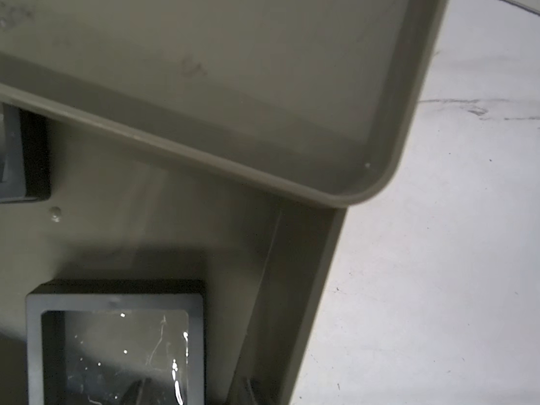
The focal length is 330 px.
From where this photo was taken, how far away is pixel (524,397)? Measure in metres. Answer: 0.321 metres.
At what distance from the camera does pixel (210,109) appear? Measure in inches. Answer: 3.4 inches.
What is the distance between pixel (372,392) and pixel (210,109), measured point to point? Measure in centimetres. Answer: 28.4 centimetres.
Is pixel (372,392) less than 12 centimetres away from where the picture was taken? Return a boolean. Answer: False
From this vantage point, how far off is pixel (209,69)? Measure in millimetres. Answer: 89 millimetres.
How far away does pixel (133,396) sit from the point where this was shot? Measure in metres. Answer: 0.077 metres.
